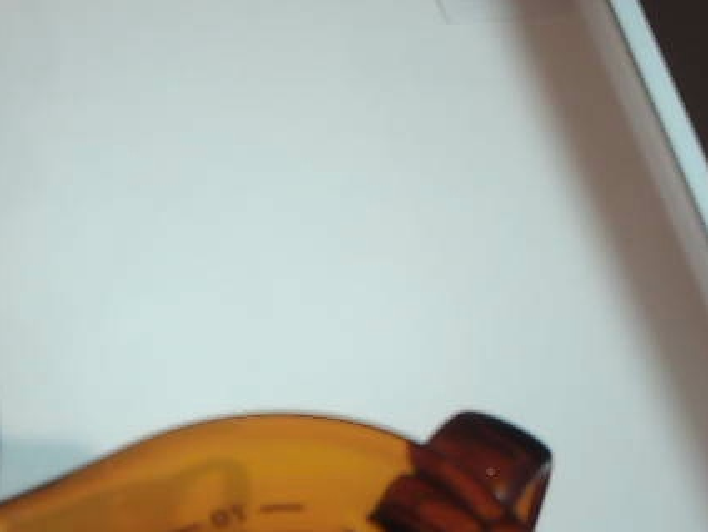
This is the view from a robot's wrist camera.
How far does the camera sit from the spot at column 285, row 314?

Approx. 27.5 centimeters.

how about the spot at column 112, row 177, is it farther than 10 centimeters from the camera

Yes.

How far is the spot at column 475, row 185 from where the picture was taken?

Approx. 35.7 centimeters.

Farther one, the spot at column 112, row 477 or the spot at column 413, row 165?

The spot at column 413, row 165.

